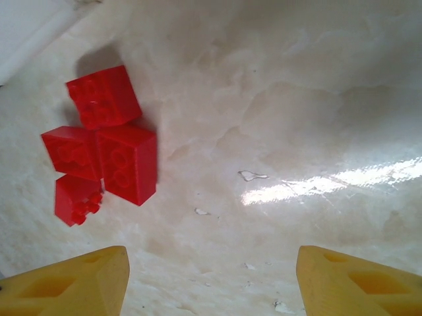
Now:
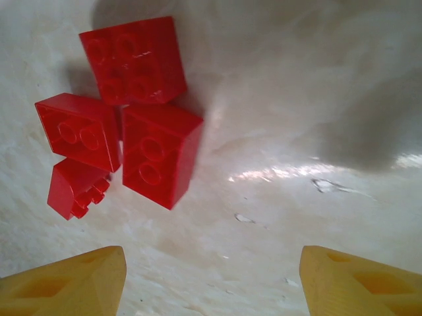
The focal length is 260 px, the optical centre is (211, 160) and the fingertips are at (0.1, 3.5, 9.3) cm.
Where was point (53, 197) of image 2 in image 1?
[57, 207]
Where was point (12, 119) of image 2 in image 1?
[29, 152]
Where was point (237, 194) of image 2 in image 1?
[192, 191]
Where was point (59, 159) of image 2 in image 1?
[60, 176]
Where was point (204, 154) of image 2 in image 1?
[163, 161]
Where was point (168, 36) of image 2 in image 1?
[121, 78]
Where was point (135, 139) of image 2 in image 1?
[108, 153]
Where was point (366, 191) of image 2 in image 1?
[275, 176]
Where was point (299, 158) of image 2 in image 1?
[225, 156]
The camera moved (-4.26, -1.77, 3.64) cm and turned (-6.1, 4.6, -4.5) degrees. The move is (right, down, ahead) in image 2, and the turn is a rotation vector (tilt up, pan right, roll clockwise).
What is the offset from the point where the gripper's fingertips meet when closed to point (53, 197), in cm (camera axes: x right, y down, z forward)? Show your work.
Same point in image 1: (57, 207)
Lens distortion: small
Without the rotation = (57, 207) rotated by (6.1, -4.6, 4.5) degrees = (27, 167)
Shift in y = 167 − 197 = -30 px
Pixels from centre = 167 − 160 = 7 px
Depth = (focal length × move down − pixels from centre × move ahead) ÷ shift = (260 × (-1.77) − 7 × 3.64) ÷ (-30) = (-460.2 − 25.48) ÷ (-30) = -485.68 ÷ (-30) = 16.2 cm
Right of the camera ≈ -10.0 cm
Down from the camera ≈ 2.3 cm
From the fingertips = (right, down, depth) − fingertips = (-10.0, 2.3, 16.2) − (0.1, 3.5, 9.3) = (-10.1, -1.2, 6.9) cm
Between the fingers? no
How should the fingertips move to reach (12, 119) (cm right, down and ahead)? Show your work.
Same point in image 1: (29, 152)
Lens distortion: small
Without the rotation = (29, 152) rotated by (6.1, -4.6, 4.5) degrees = (-4, 106)
Shift in x = -4 − 12 = -16 px
Pixels from centre = -4 − 211 = -215 px
Depth = (focal length × move right − pixels from centre × move ahead) ÷ shift = (260 × (-4.26) − (-215) × 3.64) ÷ (-16) = (-1107.6 − (-782.6)) ÷ (-16) = -325 ÷ (-16) = 20.3 cm
Right of the camera ≈ -15.7 cm
Down from the camera ≈ -3.3 cm
From the fingertips = (right, down, depth) − fingertips = (-15.7, -3.3, 20.3) − (0.1, 3.5, 9.3) = (-15.8, -6.8, 11.0) cm
Between the fingers? no
